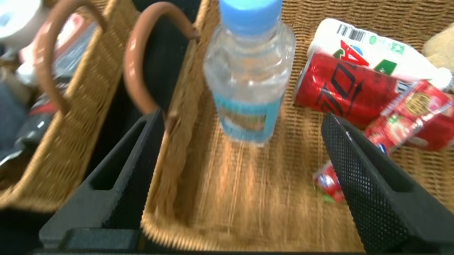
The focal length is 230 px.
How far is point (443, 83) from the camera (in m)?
0.23
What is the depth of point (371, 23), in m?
0.30
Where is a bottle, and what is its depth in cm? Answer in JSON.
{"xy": [248, 63], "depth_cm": 13.5}
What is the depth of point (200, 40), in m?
0.25
